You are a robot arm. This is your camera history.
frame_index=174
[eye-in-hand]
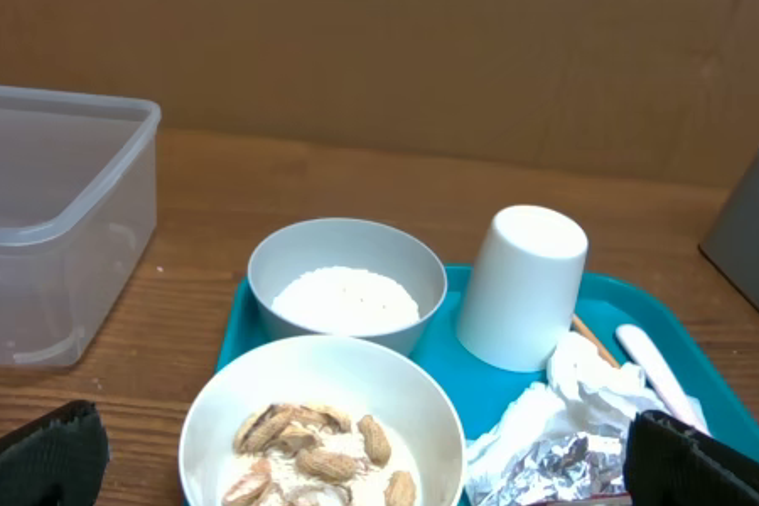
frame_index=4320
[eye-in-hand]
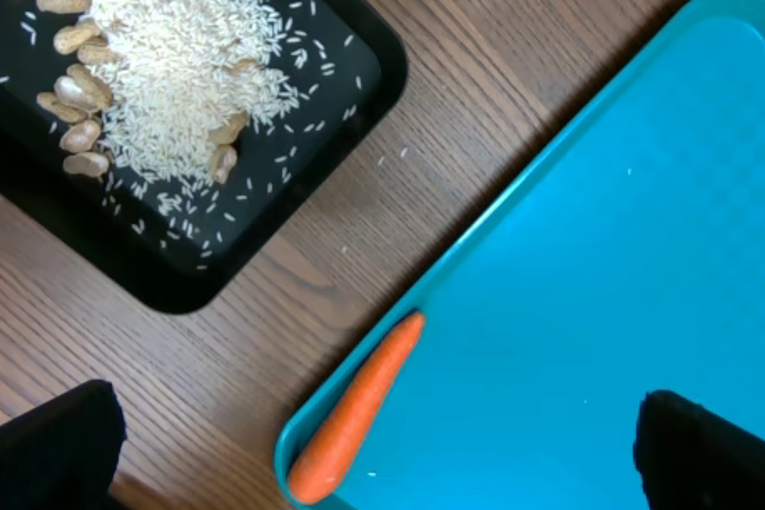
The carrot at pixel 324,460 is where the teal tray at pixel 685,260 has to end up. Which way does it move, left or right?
left
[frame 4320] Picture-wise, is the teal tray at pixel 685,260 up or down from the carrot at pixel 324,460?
up
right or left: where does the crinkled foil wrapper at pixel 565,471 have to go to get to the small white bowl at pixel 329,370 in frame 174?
left
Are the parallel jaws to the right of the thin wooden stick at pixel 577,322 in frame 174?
no
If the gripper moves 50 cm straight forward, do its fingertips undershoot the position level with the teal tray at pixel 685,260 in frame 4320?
no
